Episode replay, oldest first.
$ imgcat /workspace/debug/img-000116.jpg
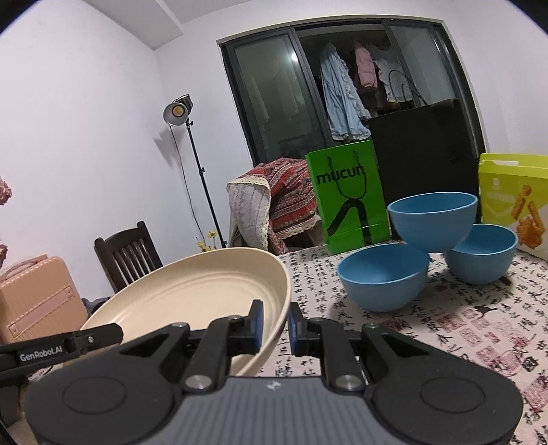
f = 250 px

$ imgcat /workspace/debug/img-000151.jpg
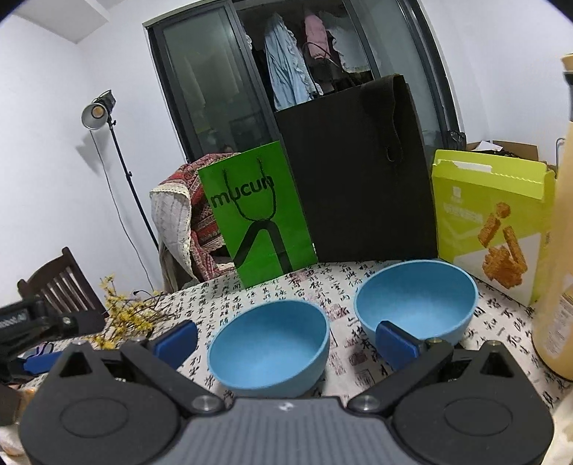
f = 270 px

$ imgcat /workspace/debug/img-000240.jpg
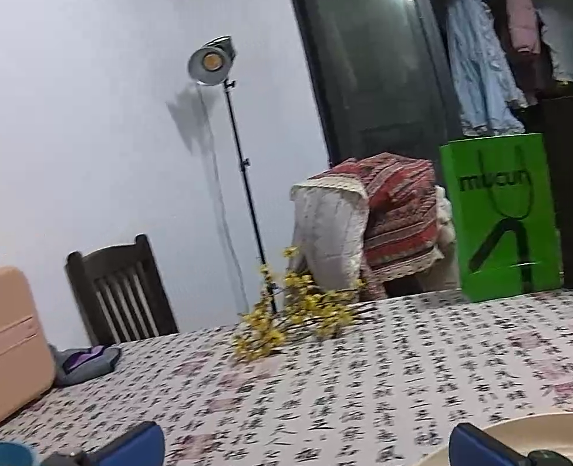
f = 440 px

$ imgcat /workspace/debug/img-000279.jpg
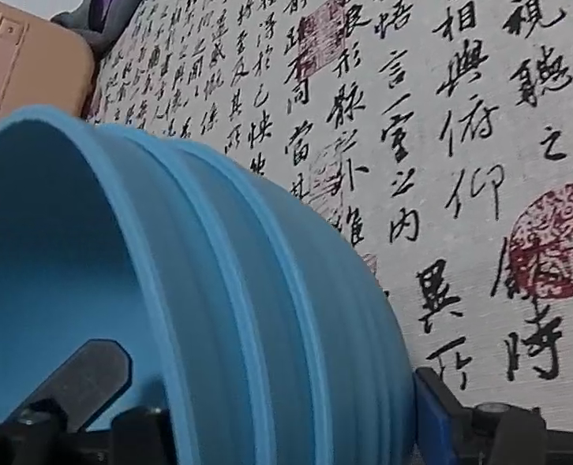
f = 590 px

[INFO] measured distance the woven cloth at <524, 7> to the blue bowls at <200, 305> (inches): 8.1
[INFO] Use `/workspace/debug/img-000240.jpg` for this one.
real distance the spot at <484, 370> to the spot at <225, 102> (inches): 74.2
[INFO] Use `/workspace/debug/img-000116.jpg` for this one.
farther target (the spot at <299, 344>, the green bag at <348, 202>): green bag at <348, 202>
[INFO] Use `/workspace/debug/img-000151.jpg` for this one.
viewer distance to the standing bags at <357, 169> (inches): 18.7
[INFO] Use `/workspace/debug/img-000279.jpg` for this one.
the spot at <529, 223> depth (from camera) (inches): 7.8
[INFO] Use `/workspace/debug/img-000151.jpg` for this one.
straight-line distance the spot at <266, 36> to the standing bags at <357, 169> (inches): 101.9
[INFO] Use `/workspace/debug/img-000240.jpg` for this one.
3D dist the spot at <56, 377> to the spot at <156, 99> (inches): 55.4
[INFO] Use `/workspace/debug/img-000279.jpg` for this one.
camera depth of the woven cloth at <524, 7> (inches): 8.8
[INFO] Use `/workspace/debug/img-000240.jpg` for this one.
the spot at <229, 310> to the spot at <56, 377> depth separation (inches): 55.2
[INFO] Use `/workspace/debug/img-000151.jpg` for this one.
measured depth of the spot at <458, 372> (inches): 2.7
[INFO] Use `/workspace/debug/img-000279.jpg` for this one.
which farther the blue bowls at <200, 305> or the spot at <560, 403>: spot at <560, 403>
